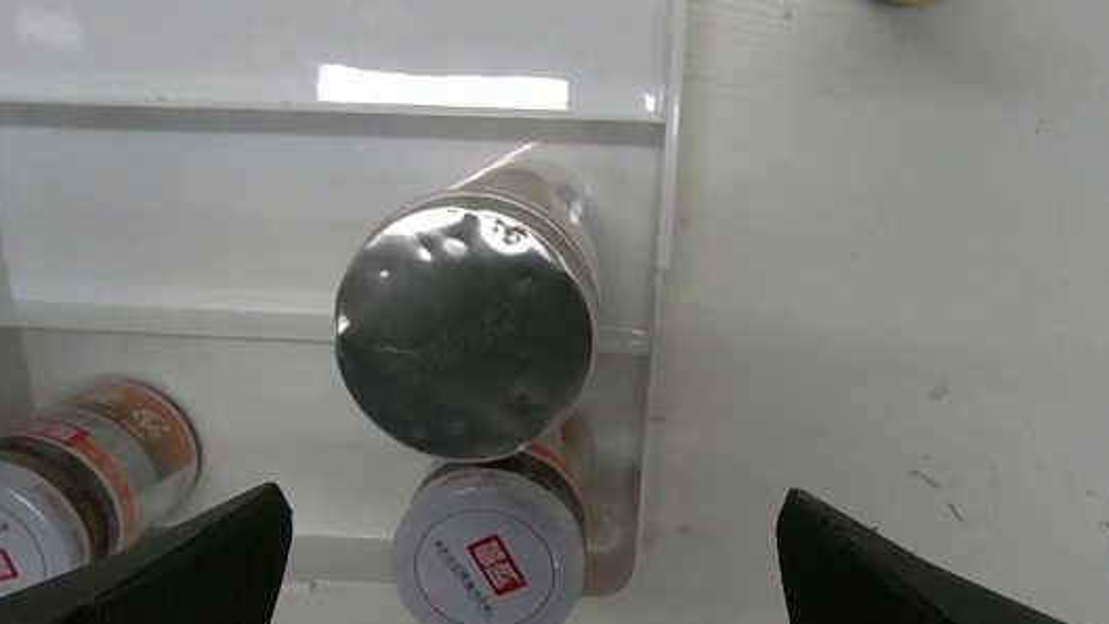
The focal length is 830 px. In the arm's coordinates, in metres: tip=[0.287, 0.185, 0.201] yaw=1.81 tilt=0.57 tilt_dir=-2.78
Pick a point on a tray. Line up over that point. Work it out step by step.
Tray: at (271, 3)
Spot straight below the gripper: (550, 441)
Gap right in the image ≈ -0.114 m
Gap up in the image ≈ 0.110 m
Image right, in the arm's axes = (cos(yaw), sin(yaw)) = (cos(1.81), sin(1.81)) = (-0.237, 0.972)
Image up, in the arm's axes = (-sin(yaw), cos(yaw)) = (-0.972, -0.237)
Move = gap right × image right + gap up × image up = -0.114 × (-0.237, 0.972) + 0.110 × (-0.972, -0.237) = (-0.080, -0.137) m
Goal = tip + move = (0.287, 0.185) + (-0.080, -0.137) = (0.207, 0.048) m
Distance to move = √((-0.080)² + (-0.137)²) = 0.159 m
Lined up to begin with (within 0.02 m)? 0.159 ≥ 0.02, so no
